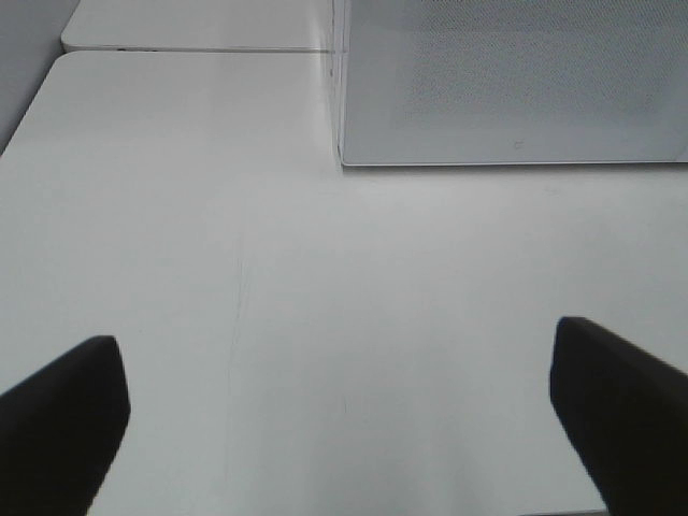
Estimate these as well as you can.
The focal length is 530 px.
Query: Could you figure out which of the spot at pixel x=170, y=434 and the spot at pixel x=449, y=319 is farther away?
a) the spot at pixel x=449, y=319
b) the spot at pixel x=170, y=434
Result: a
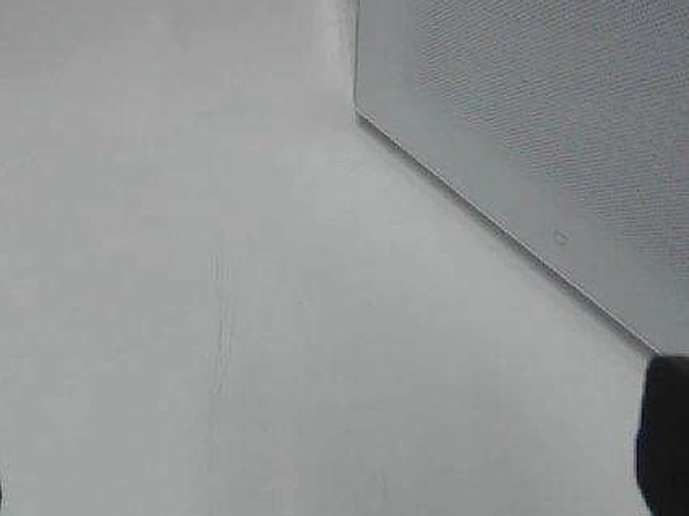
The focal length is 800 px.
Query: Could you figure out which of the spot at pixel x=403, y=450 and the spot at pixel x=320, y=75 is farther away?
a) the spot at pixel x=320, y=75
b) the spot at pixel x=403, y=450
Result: a
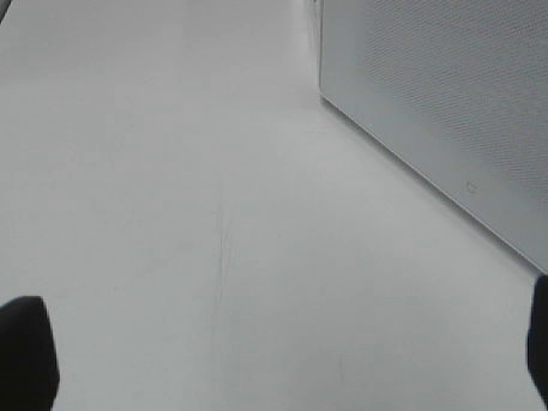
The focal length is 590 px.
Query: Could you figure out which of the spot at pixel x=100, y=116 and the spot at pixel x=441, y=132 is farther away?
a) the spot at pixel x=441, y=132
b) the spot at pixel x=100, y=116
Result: b
